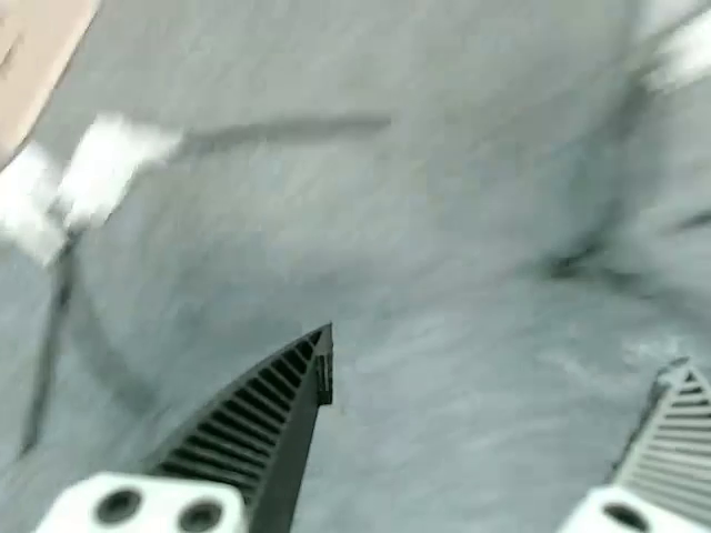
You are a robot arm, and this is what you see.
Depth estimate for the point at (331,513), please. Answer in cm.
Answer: Approx. 22.5 cm
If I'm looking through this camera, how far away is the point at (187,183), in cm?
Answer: Approx. 31.6 cm
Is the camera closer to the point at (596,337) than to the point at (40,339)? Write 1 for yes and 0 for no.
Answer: 1
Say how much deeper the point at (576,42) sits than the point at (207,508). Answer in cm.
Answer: Approx. 20.5 cm
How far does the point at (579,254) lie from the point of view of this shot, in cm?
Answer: Approx. 23.9 cm
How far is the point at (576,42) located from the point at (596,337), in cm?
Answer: Approx. 16.5 cm
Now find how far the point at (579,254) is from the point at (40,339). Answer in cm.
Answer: Approx. 30.5 cm
